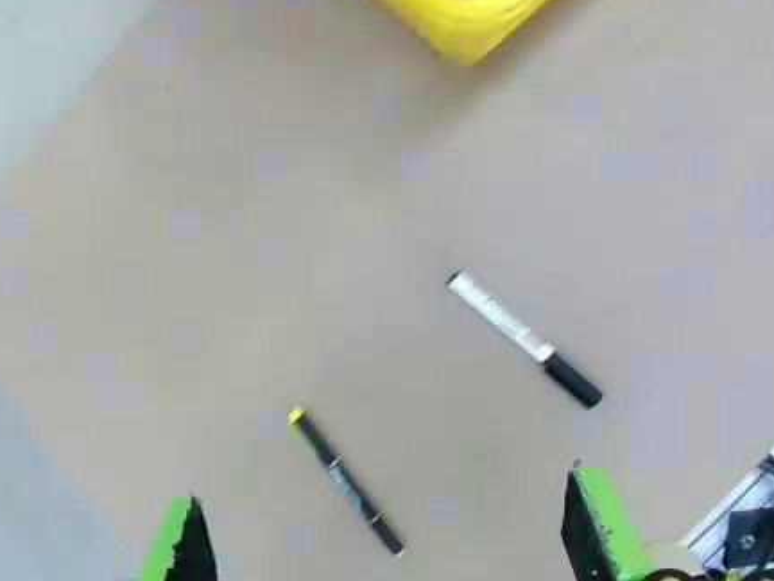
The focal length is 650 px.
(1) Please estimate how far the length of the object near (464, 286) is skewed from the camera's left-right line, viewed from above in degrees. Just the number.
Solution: 40
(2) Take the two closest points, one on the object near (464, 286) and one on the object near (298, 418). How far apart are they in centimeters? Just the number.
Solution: 13.7
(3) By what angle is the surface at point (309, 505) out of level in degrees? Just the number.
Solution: 0
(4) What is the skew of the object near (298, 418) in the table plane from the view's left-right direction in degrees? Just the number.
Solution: 54
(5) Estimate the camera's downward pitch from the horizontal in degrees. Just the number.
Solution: 84
